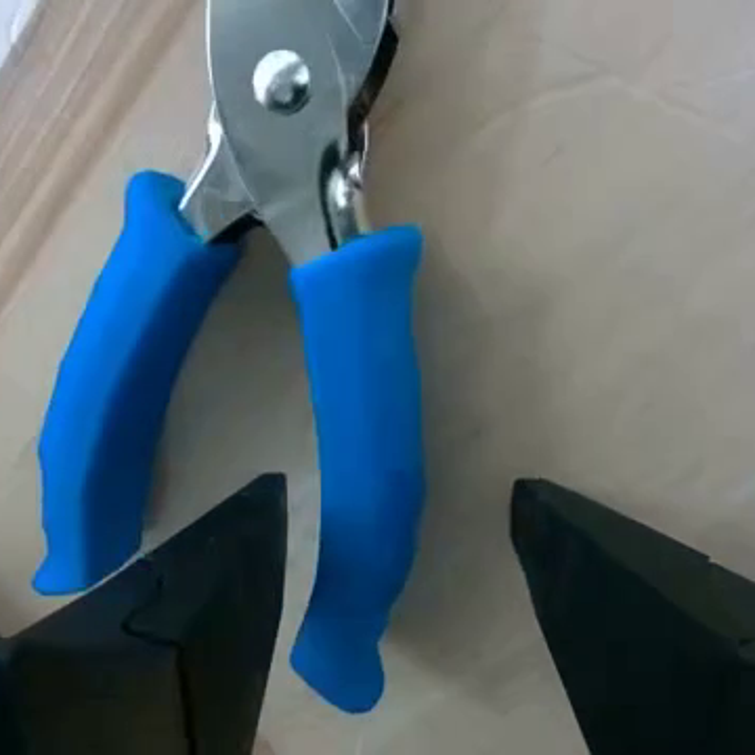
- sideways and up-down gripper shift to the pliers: Left by 0.01 metres and up by 0.06 metres.
